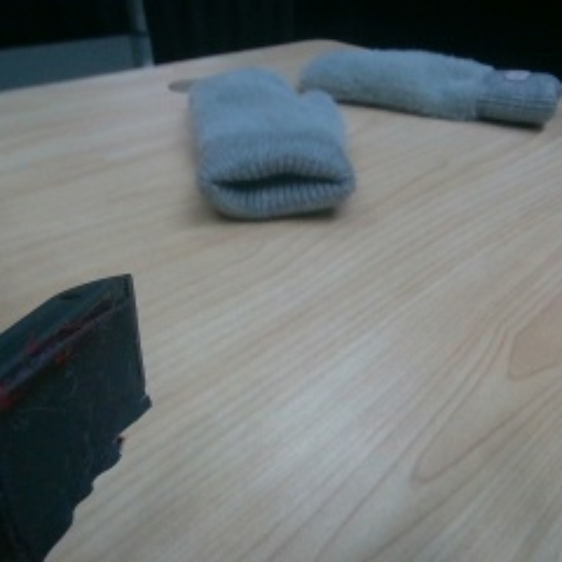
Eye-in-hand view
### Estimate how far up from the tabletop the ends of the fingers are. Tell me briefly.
The fingertips are 6.3 centimeters off the tabletop.

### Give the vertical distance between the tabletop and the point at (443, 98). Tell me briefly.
Relative to the tabletop, the height of the point at (443, 98) is 1.7 centimeters.

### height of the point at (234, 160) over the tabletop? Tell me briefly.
Relative to the tabletop, the height of the point at (234, 160) is 3.2 centimeters.

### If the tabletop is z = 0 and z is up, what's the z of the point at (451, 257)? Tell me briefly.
Relative to the tabletop, the height of the point at (451, 257) is 0.0 centimeters.

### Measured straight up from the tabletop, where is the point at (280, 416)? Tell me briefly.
Relative to the tabletop, the height of the point at (280, 416) is 0.0 centimeters.

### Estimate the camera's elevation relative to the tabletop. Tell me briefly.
The lens's height over the tabletop is 13.5 centimeters.

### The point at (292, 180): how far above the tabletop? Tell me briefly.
Relative to the tabletop, the height of the point at (292, 180) is 2.1 centimeters.

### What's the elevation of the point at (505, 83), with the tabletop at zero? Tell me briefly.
The point at (505, 83) is 3.3 centimeters above the tabletop.

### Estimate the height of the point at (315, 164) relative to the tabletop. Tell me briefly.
The point at (315, 164) is 3.2 centimeters above the tabletop.

